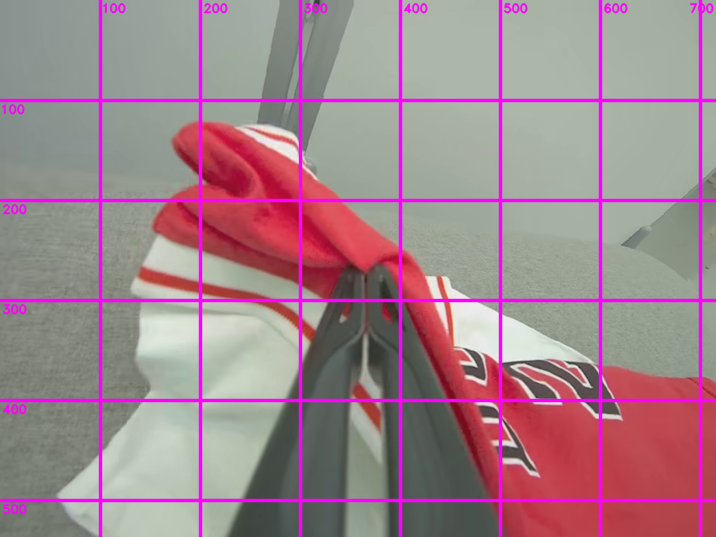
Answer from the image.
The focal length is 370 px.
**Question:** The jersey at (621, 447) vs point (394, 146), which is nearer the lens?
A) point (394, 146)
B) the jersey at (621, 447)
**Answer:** B

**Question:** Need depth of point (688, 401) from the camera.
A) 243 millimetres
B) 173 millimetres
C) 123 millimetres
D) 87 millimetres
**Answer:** A

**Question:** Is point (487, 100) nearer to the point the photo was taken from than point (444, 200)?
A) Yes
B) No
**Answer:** A

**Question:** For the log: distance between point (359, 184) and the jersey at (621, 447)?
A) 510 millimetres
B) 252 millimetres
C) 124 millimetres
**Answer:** A

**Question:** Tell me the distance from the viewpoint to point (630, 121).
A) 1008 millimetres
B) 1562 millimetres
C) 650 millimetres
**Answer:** C

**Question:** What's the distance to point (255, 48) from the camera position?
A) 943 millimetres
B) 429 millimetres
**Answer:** B

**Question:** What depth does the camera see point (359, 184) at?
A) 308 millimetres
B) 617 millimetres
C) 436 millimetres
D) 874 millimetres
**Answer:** B

